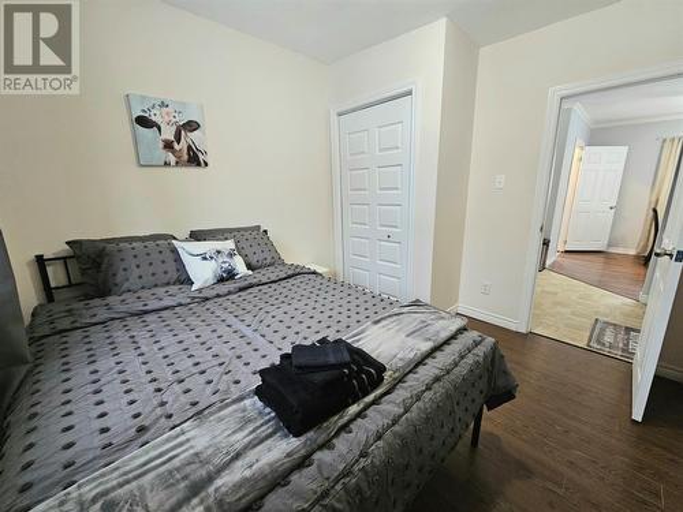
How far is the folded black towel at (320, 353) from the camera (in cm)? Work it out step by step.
Opposite edges: (290, 355), (349, 351)
Actual size ~ 18.4 cm
Size in the image = sqrt((349 - 290)**2 + (355 - 351)**2) = 59 px
Focal length ~ 290 px
Distance from the camera = focal length * actual size / size in the image = 290 * 18.4 / 59 = 90.4 cm
